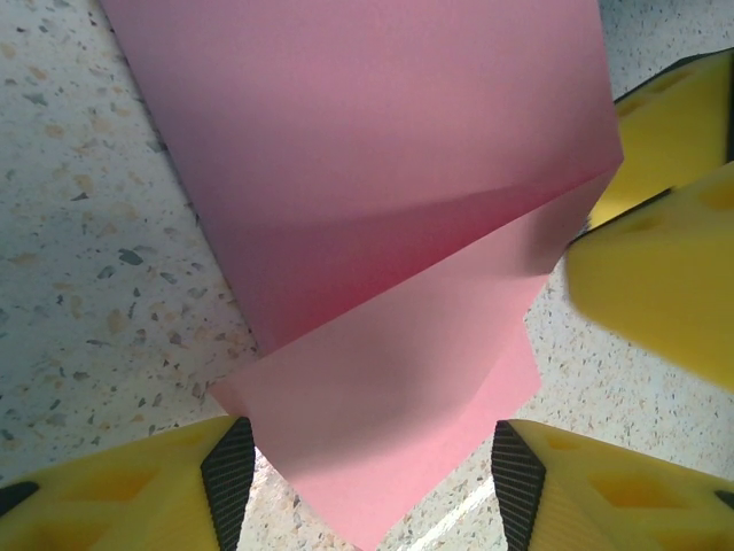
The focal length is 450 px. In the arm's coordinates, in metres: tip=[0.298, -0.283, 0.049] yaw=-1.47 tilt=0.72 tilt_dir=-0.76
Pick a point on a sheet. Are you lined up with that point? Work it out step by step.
Sheet: at (379, 207)
Spot straight below the gripper: (313, 403)
Offset right in the image ≈ 0.012 m
Offset up in the image ≈ 0.051 m
Image right, in the arm's axes = (cos(yaw), sin(yaw)) = (cos(-1.47), sin(-1.47)) = (0.101, -0.995)
Image up, in the arm's axes = (-sin(yaw), cos(yaw)) = (0.995, 0.101)
Move = offset right * image right + offset up * image up = 0.012 * (0.101, -0.995) + 0.051 * (0.995, 0.101) = (0.052, -0.007) m
Goal = tip + move = (0.298, -0.283) + (0.052, -0.007) = (0.350, -0.290) m
Length of the move = sqrt(0.052^2 + (-0.007)^2) = 0.052 m
Lined up (within 0.02 m)? 0.052 >= 0.02, so no
